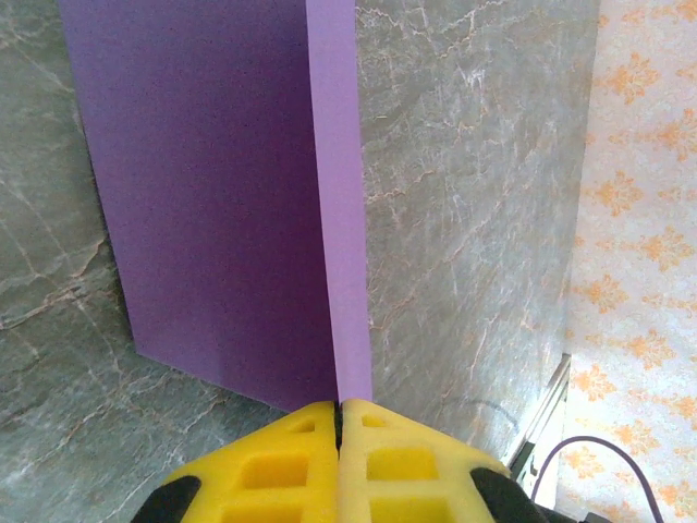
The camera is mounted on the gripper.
The distance between the lens and point <289, 430> is 7.6 cm.
The camera depth at point <322, 281> is 8.0 cm.
The depth gap between point <439, 467> and the farther point <591, 118> is 49.2 cm.
In camera coordinates, point <70, 404> has a depth of 9.6 cm.
